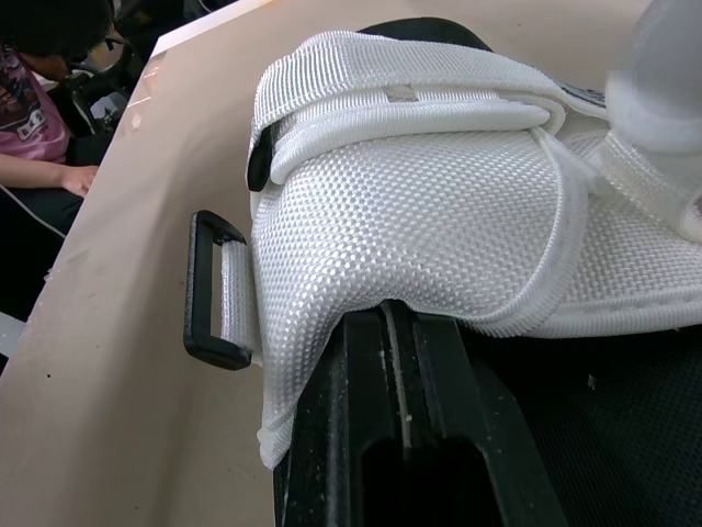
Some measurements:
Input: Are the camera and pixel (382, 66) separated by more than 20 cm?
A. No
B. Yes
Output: A
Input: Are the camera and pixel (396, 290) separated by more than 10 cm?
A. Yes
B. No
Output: B
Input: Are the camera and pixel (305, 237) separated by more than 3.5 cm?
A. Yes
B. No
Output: A
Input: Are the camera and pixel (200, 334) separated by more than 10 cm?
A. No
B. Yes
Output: A
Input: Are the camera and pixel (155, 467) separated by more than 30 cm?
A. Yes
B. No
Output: B
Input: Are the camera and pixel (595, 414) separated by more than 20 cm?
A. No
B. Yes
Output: A
